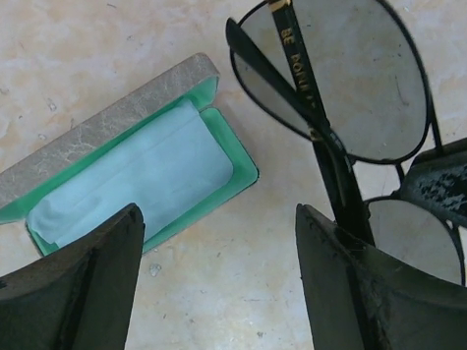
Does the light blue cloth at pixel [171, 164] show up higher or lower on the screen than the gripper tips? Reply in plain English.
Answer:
The light blue cloth at pixel [171, 164] is higher in the shot.
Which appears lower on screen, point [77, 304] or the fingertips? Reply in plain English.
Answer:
Point [77, 304] is lower in the camera image.
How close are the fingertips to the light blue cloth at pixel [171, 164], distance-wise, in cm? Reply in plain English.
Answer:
Straight-line range from the fingertips to the light blue cloth: 13.6 centimetres.
